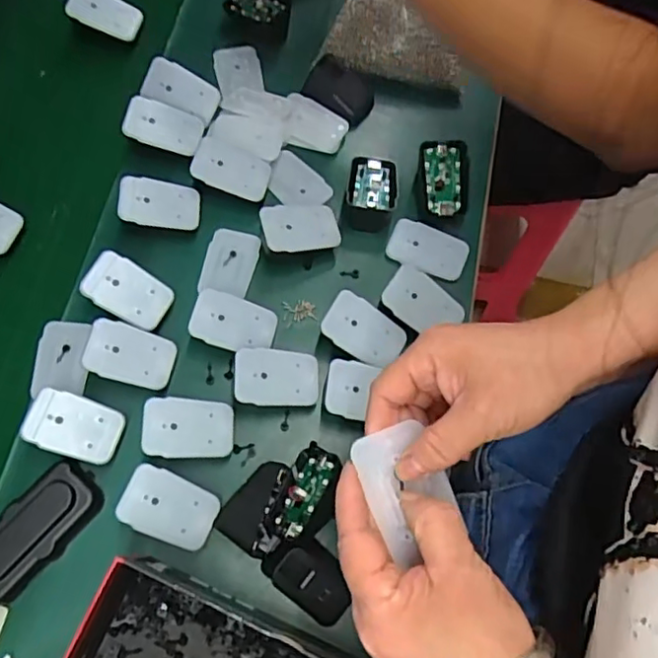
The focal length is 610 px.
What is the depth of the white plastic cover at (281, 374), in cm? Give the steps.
Edges: (233, 378), (318, 378)
True span ≈ 6.9 cm
Apparent span = 318 − 233 = 85 px
Depth = focal length × true span / apparent span = 610 × 6.9 / 85 = 49.5 cm
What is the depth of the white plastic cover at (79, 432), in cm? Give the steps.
Edges: (27, 412), (119, 441)
True span ≈ 7.5 cm
Apparent span = √((119 − 27)² + (441 − 412)²) = 96 px
Depth = focal length × true span / apparent span = 610 × 7.5 / 96 = 47.7 cm
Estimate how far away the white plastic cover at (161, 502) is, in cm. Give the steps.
Edges: (125, 488), (211, 530)
True span ≈ 7.1 cm
Apparent span = √((211 − 125)² + (530 − 488)²) = 96 px
Depth = focal length × true span / apparent span = 610 × 7.1 / 96 = 45.1 cm
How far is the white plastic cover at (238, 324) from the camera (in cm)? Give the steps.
Edges: (192, 310), (274, 337)
True span ≈ 7.2 cm
Apparent span = √((274 − 192)² + (337 − 310)²) = 86 px
Depth = focal length × true span / apparent span = 610 × 7.2 / 86 = 51.1 cm
